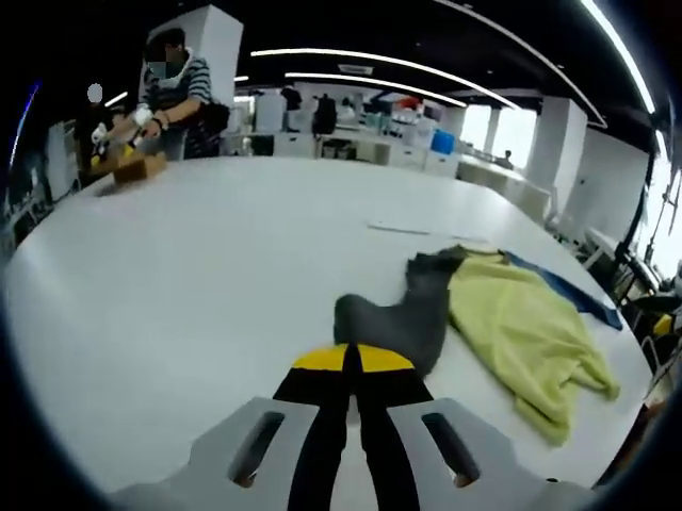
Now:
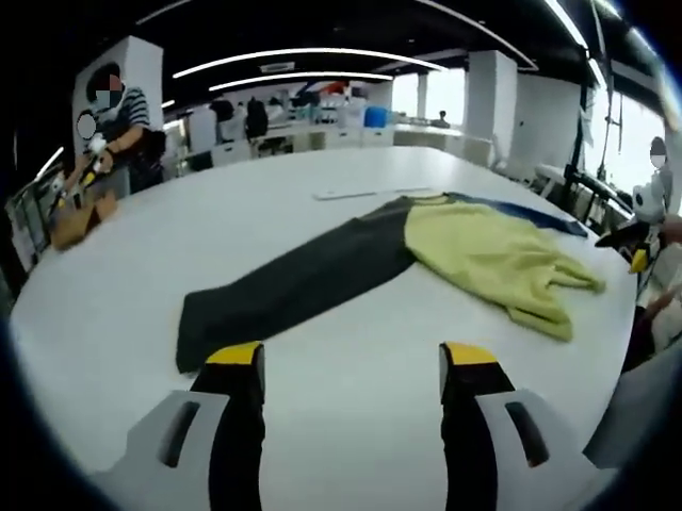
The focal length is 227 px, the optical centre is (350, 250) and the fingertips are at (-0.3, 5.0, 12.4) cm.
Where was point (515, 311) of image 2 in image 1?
[521, 401]
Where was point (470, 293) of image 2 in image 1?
[488, 369]
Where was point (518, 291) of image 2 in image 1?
[533, 380]
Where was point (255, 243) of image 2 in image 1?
[293, 259]
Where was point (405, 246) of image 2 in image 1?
[445, 302]
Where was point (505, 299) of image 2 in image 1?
[518, 385]
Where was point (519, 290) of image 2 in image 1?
[535, 379]
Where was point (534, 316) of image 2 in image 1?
[536, 412]
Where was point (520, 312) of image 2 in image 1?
[526, 404]
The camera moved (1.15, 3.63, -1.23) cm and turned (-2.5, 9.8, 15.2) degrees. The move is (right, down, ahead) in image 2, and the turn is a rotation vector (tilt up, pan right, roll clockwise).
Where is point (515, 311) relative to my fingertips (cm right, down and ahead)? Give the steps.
In image 1: (521, 401)
Lens distortion: too large to triangulate
Depth: about 19.4 cm
Right of the camera: about 18.1 cm
Down from the camera: about 6.7 cm
Offset = (right, down, depth) - fingertips = (18.1, 6.7, 19.4) - (-0.3, 5.0, 12.4) = (18.4, 1.7, 7.0) cm
Between the fingers? no
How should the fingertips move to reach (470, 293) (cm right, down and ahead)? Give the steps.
In image 1: (488, 369)
Lens distortion: too large to triangulate
Depth: about 23.3 cm
Right of the camera: about 13.9 cm
Down from the camera: about 5.0 cm
Offset = (right, down, depth) - fingertips = (13.9, 5.0, 23.3) - (-0.3, 5.0, 12.4) = (14.2, 0.0, 10.9) cm
Between the fingers? no
